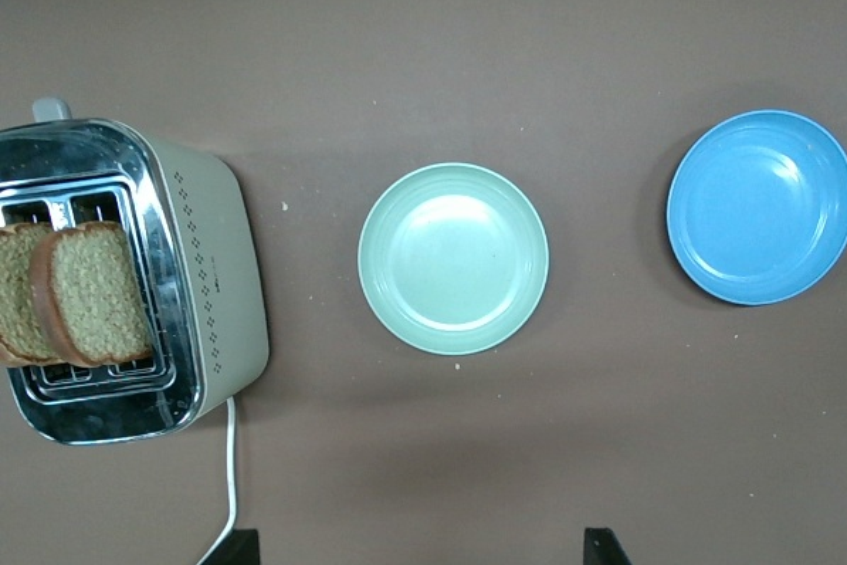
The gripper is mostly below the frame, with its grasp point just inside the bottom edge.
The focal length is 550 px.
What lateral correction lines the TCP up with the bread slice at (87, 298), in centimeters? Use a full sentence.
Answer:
Measured sideways from the fingers, the position of the bread slice at (87, 298) is 25.9 cm left.
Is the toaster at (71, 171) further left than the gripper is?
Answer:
yes
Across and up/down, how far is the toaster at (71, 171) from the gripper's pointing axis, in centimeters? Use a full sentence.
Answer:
Aligning the claw with the toaster at (71, 171) in the tool frame takes 27.7 cm left and 16.0 cm up.
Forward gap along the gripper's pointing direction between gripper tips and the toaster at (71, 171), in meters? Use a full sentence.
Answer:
In the gripper's forward direction, the gap from the tips to the toaster at (71, 171) measures 0.254 m.
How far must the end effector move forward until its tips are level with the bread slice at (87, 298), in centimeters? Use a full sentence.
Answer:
Along where the gripper points, the separation between its tips and the bread slice at (87, 298) is 23.6 cm.
